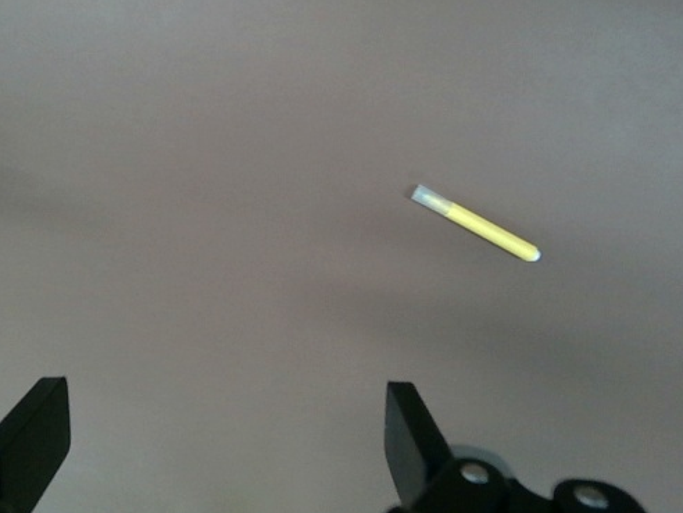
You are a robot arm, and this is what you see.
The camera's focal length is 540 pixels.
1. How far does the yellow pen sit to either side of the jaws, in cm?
22.6 right
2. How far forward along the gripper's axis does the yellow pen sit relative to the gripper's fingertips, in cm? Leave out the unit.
34.2
